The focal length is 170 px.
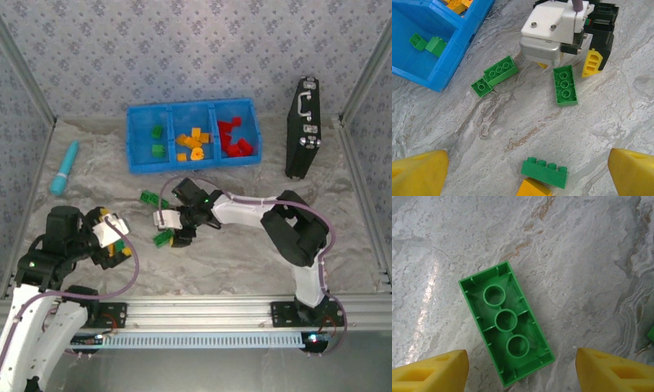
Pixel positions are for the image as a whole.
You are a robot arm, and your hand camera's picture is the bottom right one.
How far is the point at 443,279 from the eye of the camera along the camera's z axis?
4.69 inches

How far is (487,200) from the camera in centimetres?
13.3

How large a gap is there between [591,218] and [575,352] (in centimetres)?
10.6

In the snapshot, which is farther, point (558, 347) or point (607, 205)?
point (607, 205)

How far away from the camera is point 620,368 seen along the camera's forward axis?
7.2cm

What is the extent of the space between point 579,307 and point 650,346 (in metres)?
0.059

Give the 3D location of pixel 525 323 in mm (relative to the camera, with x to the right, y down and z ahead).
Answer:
(2, 20, 116)

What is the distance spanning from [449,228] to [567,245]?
0.090m

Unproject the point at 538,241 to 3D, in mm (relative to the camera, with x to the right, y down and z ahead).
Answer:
(12, -40, 131)

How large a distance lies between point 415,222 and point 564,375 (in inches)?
6.00

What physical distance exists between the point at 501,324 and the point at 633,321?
0.098 meters

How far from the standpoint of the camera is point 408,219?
124 mm

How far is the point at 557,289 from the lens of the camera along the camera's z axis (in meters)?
0.126

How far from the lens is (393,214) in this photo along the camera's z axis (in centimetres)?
12.3

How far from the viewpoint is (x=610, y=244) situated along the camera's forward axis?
13.7cm

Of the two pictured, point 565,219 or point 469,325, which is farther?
point 565,219

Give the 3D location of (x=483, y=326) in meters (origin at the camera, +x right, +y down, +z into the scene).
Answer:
(-0.026, 0.021, 0.112)

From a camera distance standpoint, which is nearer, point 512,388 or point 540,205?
point 512,388

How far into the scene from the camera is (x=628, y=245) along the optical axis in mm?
138

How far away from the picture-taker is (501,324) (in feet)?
0.354

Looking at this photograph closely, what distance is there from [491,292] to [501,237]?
1.74 inches
